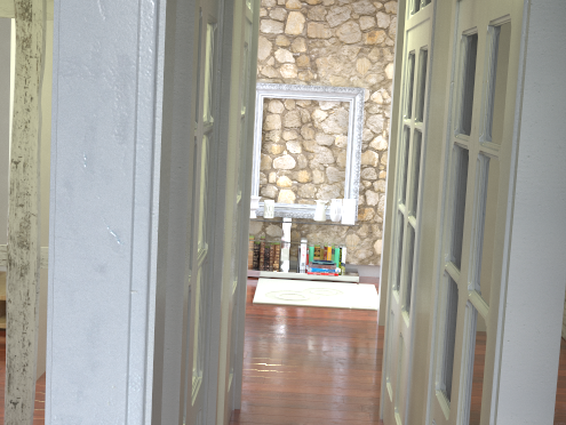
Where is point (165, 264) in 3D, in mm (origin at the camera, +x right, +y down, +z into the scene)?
(-156, 69, 1336)

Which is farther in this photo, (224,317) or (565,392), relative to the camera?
(565,392)

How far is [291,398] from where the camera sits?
19.0 ft

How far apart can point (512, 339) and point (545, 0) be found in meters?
0.80

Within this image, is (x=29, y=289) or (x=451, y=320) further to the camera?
(x=29, y=289)

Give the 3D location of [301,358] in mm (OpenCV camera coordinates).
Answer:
(120, 962, 6676)

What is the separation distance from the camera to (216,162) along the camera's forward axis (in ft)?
11.7

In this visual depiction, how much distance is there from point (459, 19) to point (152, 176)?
8.03ft

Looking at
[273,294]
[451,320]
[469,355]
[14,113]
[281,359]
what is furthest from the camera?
[273,294]

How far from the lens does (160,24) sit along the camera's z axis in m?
1.22

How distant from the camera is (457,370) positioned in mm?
3091

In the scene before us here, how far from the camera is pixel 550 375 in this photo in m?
2.45

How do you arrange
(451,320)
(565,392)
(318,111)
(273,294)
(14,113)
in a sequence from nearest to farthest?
(451,320), (14,113), (565,392), (273,294), (318,111)

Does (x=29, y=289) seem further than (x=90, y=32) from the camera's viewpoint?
Yes

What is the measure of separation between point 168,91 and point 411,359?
10.5ft

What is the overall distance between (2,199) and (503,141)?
5.78 metres

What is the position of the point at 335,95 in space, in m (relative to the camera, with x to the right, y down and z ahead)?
(0.49, -1.10, 9.53)

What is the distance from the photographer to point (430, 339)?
367cm

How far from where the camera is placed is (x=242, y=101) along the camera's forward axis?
522 cm

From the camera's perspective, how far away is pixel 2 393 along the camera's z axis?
18.4 ft

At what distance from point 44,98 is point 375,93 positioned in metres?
4.45

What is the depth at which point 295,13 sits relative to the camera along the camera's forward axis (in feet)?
31.1

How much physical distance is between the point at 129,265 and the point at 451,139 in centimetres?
243
